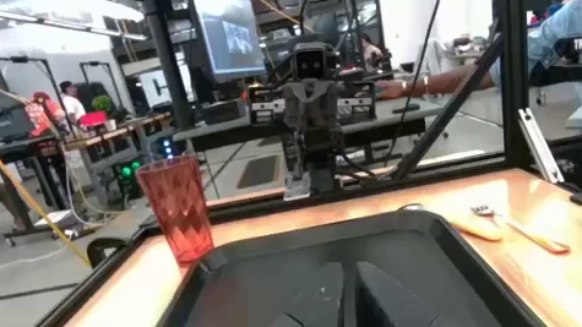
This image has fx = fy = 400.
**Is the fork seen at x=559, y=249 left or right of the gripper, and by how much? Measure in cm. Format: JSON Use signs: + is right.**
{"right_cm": 26.6}

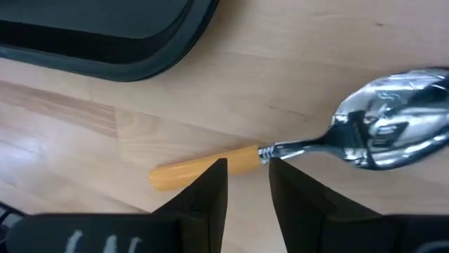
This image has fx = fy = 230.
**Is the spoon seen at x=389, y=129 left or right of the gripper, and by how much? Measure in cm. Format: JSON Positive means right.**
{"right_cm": 6.2}

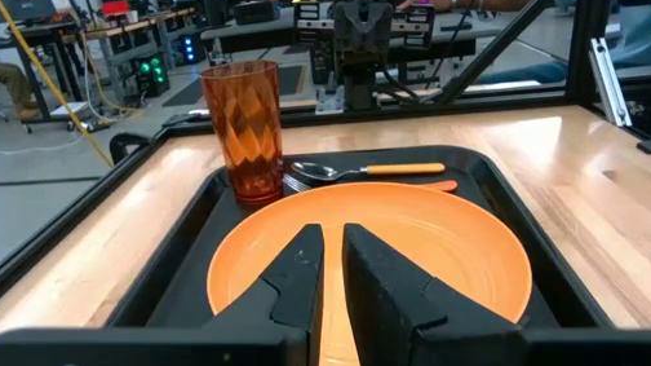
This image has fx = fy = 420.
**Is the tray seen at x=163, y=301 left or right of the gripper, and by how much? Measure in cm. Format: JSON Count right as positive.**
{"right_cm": -12.9}

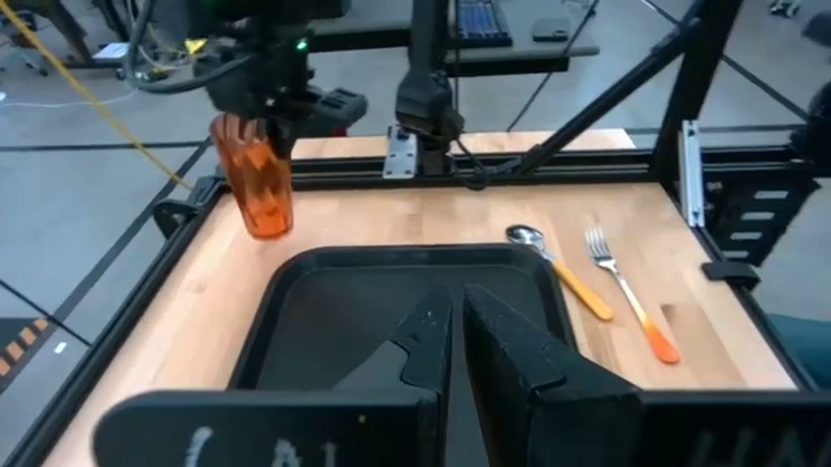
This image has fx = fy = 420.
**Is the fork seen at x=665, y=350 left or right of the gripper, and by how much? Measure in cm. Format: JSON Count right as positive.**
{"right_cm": 24.7}

